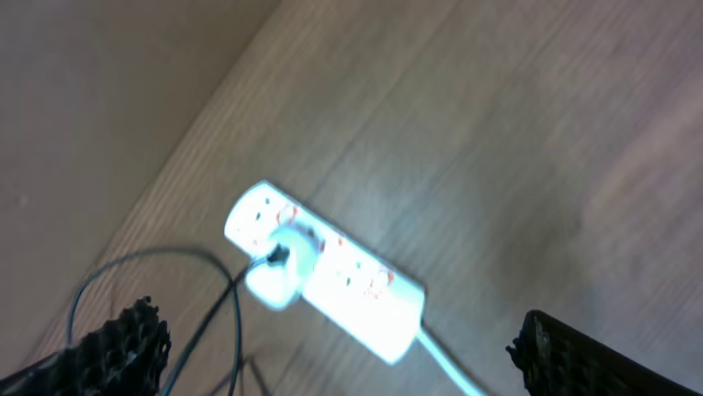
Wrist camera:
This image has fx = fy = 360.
**please estimate depth for the spot at pixel <353, 187>
[1] 35cm [2] 22cm**
[1]

**please estimate depth for the spot at pixel <508, 369>
[1] 19cm [2] 12cm [3] 30cm [4] 48cm**
[3]

**please estimate depth for the spot at pixel <388, 46>
[1] 137cm [2] 70cm [3] 36cm [4] 267cm**
[3]

**please estimate depth for the spot at pixel <565, 119>
[1] 31cm [2] 61cm [3] 121cm**
[1]

**please estimate depth for the spot at pixel <299, 235>
[1] 45cm [2] 31cm [3] 14cm [4] 21cm**
[2]

**please estimate depth for the spot at pixel <162, 281>
[1] 109cm [2] 66cm [3] 179cm [4] 40cm**
[4]

